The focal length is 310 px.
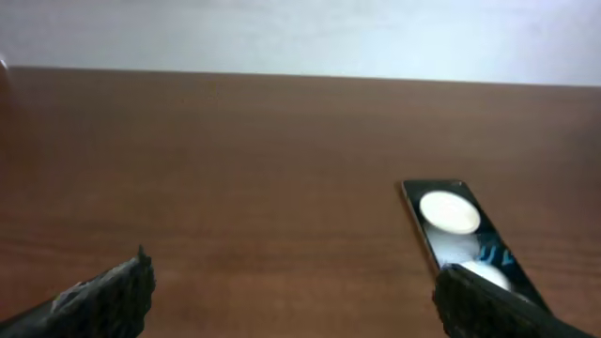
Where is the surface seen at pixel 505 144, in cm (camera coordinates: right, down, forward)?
(27.8, -3.5, 41.2)

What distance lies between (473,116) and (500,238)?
256 mm

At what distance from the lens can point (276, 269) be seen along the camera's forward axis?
25.2cm

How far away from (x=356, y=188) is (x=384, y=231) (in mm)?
63

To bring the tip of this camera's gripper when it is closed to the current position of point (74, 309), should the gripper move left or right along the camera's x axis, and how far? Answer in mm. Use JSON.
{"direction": "left", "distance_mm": 47}

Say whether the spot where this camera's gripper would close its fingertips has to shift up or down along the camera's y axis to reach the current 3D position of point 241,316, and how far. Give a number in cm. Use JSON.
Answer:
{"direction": "down", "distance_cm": 7.3}

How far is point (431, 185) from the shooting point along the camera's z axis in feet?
1.098

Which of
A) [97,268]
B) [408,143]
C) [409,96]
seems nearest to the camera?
[97,268]

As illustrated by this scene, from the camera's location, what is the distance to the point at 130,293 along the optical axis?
0.272 ft

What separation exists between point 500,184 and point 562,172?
9.3 centimetres

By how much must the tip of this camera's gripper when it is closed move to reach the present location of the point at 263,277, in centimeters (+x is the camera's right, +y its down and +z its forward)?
(-3.0, 5.3, 15.1)

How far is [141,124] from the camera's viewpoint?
429 mm

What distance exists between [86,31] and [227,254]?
531 millimetres

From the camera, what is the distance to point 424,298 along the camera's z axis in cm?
23.5

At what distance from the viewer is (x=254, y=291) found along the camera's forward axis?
0.236 metres

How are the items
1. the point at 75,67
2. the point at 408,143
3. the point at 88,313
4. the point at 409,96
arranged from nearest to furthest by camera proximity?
the point at 88,313, the point at 408,143, the point at 409,96, the point at 75,67

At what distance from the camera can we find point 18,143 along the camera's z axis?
15.11 inches

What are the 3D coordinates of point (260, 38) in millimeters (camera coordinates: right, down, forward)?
(-73, -235, 545)

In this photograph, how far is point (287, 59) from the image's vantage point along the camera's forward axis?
0.566m

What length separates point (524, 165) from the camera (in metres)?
0.374

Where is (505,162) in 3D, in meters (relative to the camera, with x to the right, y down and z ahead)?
(0.256, -0.009, 0.378)

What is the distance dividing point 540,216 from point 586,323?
11.1cm

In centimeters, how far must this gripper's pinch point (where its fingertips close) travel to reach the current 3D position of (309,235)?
18.8

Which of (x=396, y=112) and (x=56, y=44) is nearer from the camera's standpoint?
(x=396, y=112)

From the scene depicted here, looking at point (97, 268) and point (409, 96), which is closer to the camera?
point (97, 268)

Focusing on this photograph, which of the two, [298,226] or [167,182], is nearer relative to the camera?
[298,226]

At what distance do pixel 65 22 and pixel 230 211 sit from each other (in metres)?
0.512
